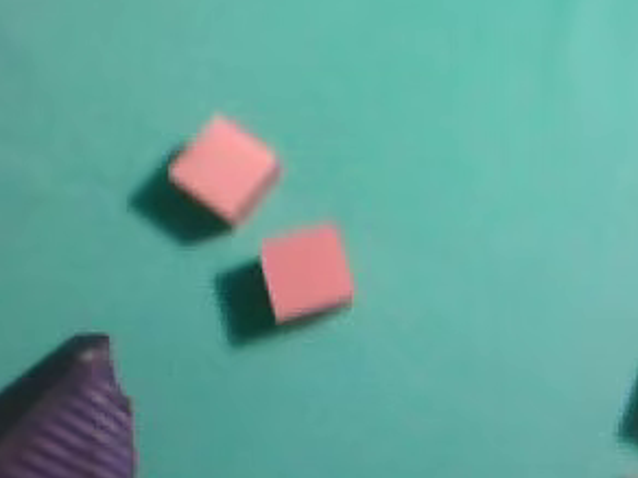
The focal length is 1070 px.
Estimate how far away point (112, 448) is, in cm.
11.1
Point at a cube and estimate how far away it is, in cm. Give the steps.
Position in the image: (226, 171)
Endpoints: (192, 143), (261, 197)
Size in the image = sqrt((261 - 192)**2 + (197 - 143)**2) = 88 px
Real size ~ 3.2 cm
Depth = focal length * real size / size in the image = 1070 * 3.2 / 88 = 38.9 cm
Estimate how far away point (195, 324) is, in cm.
39.9
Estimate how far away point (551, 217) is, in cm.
42.3
